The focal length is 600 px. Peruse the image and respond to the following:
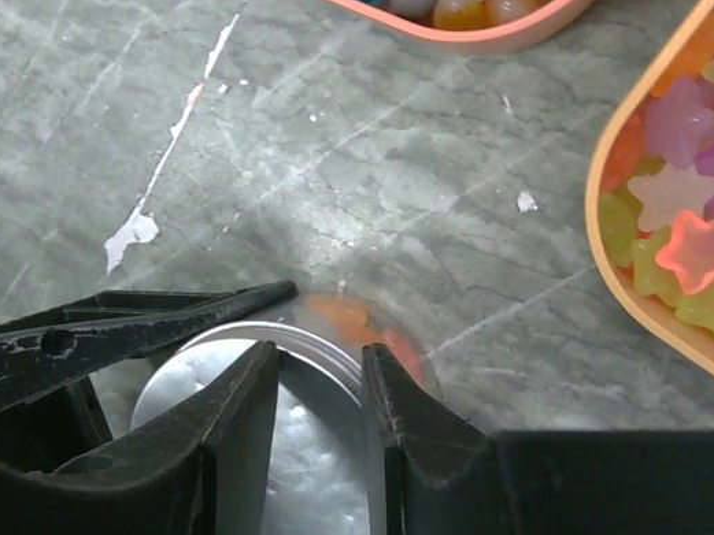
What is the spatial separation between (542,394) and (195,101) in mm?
159

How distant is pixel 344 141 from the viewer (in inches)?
7.91

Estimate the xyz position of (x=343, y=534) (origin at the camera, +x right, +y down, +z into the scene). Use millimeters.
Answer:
(-4, 71, 156)

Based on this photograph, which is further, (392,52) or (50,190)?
(50,190)

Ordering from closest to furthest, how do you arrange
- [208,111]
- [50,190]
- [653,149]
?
[653,149]
[208,111]
[50,190]

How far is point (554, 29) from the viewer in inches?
6.26

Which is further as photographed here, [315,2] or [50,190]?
[50,190]

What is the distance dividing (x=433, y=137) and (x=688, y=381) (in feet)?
0.356

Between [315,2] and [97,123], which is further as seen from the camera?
[97,123]

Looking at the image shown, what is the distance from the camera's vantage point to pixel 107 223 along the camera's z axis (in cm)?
23.9

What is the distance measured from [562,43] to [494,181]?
0.144ft

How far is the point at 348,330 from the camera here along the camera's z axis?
20.7 centimetres

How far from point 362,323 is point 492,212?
59 mm

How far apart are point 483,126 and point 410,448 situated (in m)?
0.130

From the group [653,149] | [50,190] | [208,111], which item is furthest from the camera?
[50,190]

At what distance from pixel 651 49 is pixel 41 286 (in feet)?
0.812

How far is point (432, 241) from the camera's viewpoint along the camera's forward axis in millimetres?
198

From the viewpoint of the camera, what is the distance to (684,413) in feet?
0.603

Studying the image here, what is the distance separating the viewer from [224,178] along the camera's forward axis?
0.716 feet

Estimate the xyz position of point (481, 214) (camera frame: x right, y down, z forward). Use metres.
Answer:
(0.040, -0.017, 0.191)

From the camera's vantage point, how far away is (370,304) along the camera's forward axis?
0.687ft

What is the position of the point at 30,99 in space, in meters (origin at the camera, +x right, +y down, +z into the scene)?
(-0.133, -0.069, 0.239)

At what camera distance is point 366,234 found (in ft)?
0.672
